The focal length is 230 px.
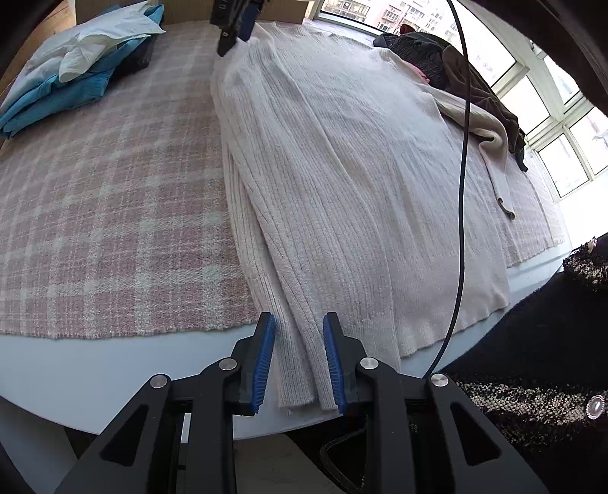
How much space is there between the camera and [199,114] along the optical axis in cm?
16.9

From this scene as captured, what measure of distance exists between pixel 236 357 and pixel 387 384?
0.056 m

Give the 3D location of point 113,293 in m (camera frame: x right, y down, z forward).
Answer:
(-0.121, 0.023, 0.113)

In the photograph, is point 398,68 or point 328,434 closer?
point 328,434

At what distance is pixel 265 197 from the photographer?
0.149 m

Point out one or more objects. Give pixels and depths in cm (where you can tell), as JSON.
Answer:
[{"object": "long sleeve", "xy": [300, 352], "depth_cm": 13.0}, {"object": "pink checked cloth", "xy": [114, 212], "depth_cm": 12.6}, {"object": "table", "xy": [94, 365]}, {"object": "cream ribbed sweater", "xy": [342, 182], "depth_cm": 17.0}, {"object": "black cable", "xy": [461, 189]}]

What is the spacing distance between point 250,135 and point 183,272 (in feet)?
0.374

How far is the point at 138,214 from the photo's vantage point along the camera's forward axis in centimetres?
13.2

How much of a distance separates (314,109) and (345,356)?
21.4 cm

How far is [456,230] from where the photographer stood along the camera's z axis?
0.210 metres

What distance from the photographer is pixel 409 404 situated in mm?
62

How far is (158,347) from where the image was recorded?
114 millimetres

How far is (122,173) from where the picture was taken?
0.135 metres

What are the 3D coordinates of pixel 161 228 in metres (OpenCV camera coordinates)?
(-0.093, -0.020, 0.135)

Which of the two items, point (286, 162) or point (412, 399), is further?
point (286, 162)

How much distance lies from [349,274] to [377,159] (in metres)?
0.122

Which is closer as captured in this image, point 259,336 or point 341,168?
point 259,336

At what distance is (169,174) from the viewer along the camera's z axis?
14.6cm
